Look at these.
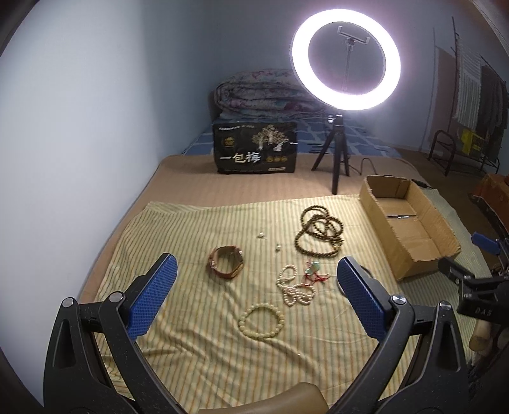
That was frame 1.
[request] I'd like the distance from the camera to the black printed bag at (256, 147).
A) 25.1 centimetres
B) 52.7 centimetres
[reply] B
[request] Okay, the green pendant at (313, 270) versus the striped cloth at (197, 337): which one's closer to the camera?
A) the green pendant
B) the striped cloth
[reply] B
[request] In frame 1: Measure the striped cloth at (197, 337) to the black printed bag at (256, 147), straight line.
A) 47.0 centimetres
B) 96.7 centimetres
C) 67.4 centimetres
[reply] A
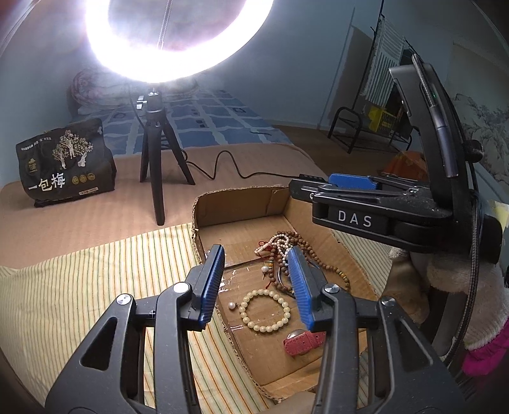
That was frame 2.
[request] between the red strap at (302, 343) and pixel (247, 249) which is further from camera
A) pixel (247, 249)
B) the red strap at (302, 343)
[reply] A
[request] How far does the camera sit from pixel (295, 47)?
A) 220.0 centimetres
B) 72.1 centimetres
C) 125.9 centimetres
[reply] C
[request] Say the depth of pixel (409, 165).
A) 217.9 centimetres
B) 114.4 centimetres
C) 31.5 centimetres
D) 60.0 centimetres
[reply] B
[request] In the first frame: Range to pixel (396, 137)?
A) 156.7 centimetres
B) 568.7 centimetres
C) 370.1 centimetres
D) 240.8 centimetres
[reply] A
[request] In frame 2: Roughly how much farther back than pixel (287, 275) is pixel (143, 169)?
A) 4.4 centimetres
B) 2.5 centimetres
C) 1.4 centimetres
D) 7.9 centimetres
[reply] D
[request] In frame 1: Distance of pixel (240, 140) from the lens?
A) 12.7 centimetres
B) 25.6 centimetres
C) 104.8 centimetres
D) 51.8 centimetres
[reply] D
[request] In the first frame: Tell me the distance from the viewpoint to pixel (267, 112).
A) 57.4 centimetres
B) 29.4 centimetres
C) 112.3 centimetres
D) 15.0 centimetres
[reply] C
